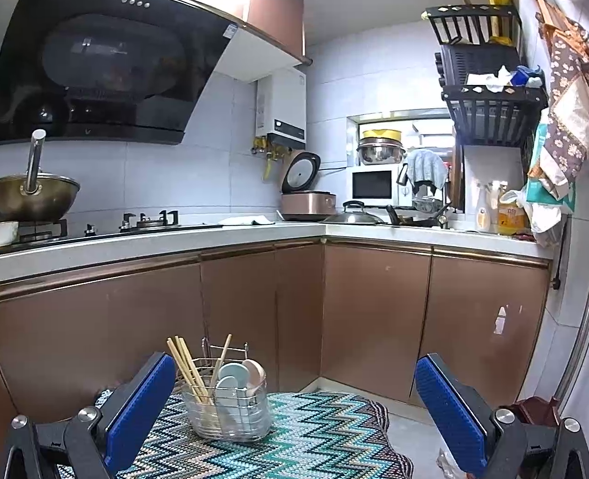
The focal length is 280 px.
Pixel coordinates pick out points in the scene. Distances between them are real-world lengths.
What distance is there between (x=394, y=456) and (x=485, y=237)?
745 mm

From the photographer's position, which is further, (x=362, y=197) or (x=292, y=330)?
(x=362, y=197)

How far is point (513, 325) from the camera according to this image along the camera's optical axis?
2.371 feet

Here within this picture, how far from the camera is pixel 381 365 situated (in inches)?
41.10

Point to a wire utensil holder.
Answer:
(228,403)

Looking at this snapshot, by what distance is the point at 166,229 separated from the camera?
0.767 meters

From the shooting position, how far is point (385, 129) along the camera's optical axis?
1.503 meters

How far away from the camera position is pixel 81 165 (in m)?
0.857

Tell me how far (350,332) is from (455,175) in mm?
953

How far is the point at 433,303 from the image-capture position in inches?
35.88

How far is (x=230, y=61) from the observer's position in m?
1.212

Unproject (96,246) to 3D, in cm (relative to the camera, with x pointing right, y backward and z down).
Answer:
(-40.5, -47.9, 0.1)

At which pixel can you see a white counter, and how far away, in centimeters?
[152, 247], 58.5 centimeters

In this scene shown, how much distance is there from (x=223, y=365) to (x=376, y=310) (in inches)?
31.11

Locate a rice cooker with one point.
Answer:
(305, 199)

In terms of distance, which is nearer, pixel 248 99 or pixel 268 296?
pixel 268 296

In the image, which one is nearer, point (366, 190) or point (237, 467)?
point (237, 467)

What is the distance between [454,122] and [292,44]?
84.4cm

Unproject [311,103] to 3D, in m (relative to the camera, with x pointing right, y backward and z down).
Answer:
(0.115, -1.816, -0.958)

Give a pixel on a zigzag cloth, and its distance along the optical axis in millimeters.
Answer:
(289, 474), 316 millimeters

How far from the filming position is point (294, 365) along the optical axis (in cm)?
106.5
